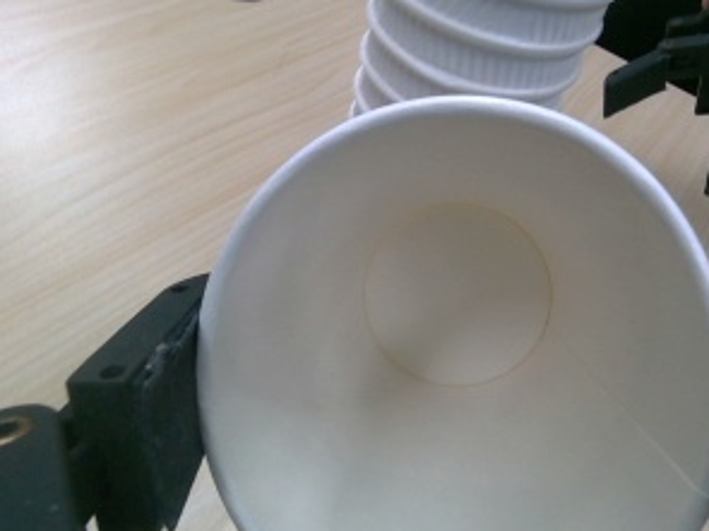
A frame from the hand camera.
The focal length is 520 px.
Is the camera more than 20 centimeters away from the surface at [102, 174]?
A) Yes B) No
A)
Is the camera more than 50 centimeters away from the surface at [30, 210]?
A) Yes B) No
B)
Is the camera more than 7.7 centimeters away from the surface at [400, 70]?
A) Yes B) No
A)
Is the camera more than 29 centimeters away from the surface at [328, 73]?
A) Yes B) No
A)
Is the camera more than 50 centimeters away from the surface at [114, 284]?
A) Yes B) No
B)
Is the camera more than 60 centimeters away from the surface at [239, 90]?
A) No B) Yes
A)
